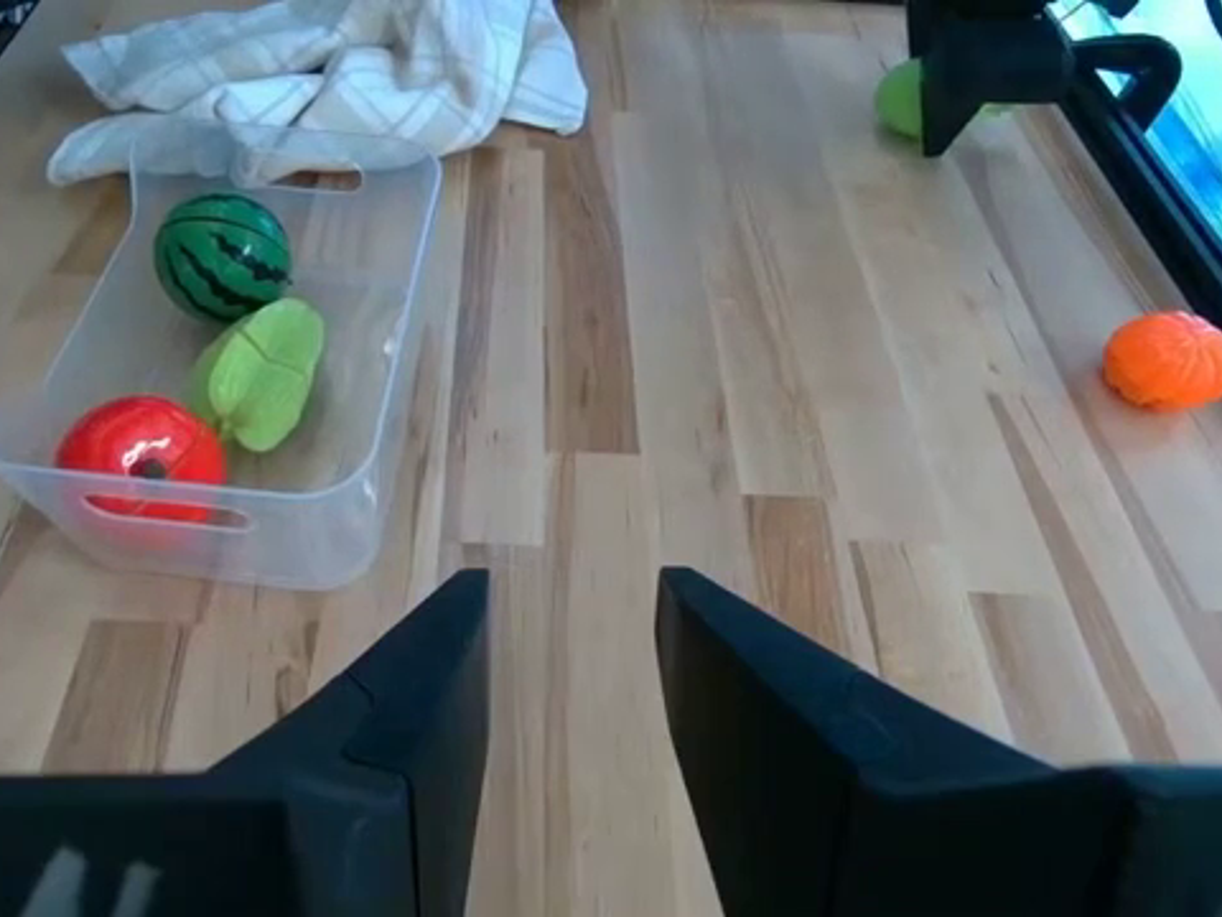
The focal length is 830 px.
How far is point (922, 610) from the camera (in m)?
0.339
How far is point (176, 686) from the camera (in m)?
0.303
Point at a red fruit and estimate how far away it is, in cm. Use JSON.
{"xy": [138, 436], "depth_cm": 30.0}
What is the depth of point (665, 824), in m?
0.285
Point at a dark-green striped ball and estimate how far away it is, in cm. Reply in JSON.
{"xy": [222, 255], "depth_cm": 36.1}
